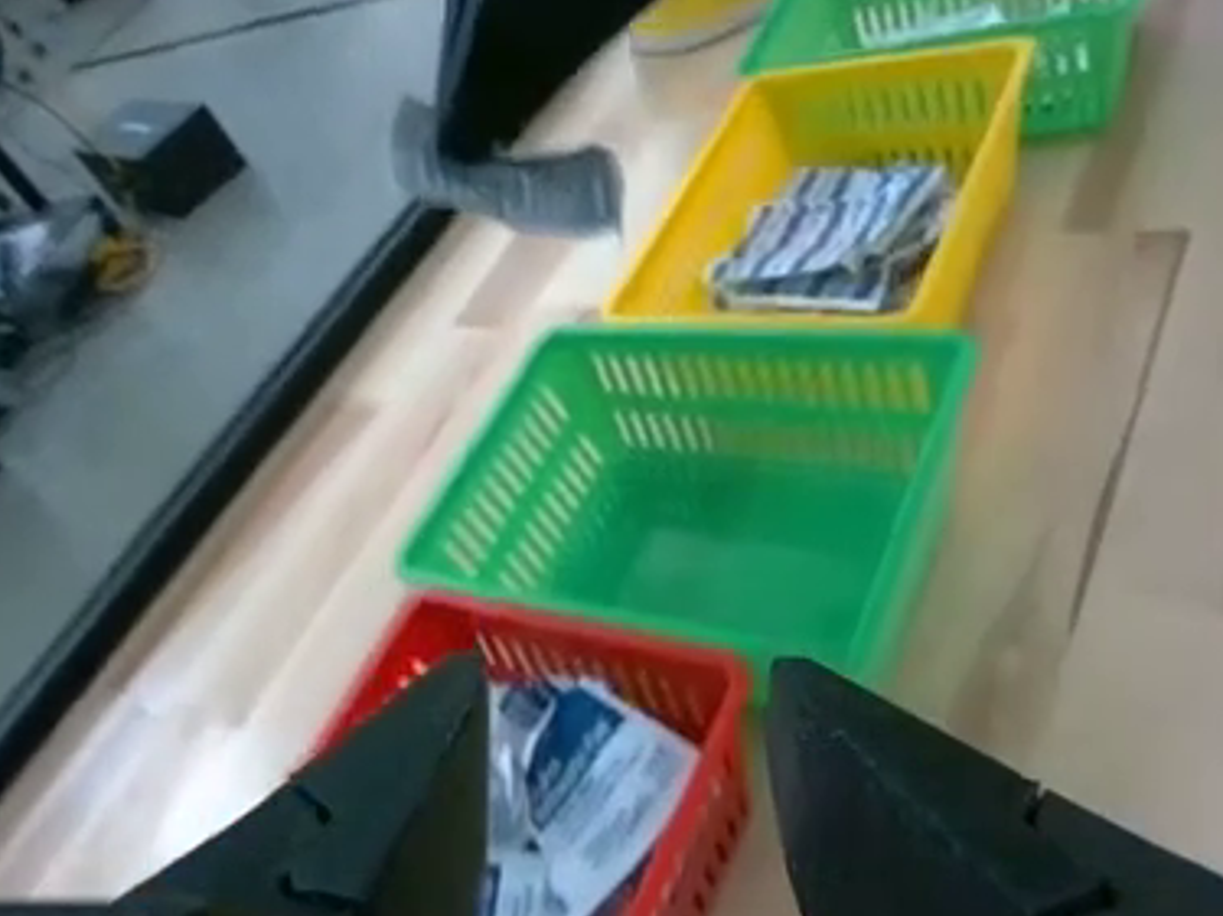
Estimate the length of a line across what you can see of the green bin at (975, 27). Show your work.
Physical size ≈ 15.0 cm
Opposite edges: (761, 27), (1133, 27)
Apparent size = 1133 - 761 = 372 px
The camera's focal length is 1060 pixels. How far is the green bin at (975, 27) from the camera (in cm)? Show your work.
Distance from the camera = focal length × physical size / apparent size = 1060 × 15.0 / 372 = 42.7 cm
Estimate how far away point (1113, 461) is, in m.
0.314
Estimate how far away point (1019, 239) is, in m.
0.392
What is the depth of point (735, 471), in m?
0.371
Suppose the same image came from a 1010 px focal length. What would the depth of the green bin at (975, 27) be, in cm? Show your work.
Distance from the camera = focal length × physical size / apparent size = 1010 × 15.0 / 372 = 40.7 cm
